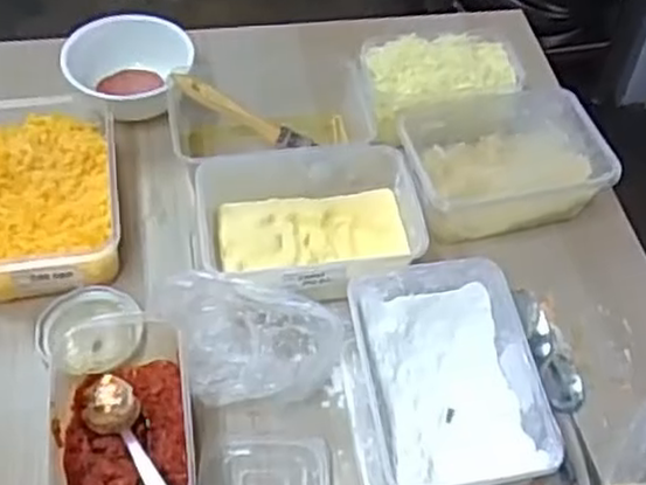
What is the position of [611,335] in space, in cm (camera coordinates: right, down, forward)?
(23.9, 7.7, 67.3)

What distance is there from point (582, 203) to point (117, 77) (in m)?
0.466

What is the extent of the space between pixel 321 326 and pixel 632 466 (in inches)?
9.81

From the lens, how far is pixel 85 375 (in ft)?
2.066

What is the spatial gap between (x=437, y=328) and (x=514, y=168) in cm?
19.8

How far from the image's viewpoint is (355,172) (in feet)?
2.415

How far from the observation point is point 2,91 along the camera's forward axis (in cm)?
84.2

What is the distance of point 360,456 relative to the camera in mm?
601

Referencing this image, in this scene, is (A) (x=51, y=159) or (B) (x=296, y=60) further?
(B) (x=296, y=60)

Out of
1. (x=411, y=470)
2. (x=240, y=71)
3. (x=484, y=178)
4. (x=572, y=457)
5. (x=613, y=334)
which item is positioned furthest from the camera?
(x=240, y=71)

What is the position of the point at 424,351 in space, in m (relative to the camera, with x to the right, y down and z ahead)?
(0.078, 0.083, 0.631)

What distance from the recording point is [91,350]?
65.3 centimetres

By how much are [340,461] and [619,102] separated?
65.11 inches

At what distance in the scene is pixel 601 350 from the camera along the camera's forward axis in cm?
66.8

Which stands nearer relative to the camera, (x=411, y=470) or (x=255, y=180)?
(x=411, y=470)

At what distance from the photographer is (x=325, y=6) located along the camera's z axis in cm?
244.5

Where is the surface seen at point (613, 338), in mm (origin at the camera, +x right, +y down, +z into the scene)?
(240, 79, 671)

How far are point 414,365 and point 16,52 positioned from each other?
1.737ft

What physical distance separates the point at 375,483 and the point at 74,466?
0.205 meters

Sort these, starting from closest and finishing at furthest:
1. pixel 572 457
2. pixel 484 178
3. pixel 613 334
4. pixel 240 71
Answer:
pixel 572 457 → pixel 613 334 → pixel 484 178 → pixel 240 71

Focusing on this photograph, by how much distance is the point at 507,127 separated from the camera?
2.473 ft

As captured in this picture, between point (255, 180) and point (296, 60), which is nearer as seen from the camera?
point (255, 180)

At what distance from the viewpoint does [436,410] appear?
61.1 cm
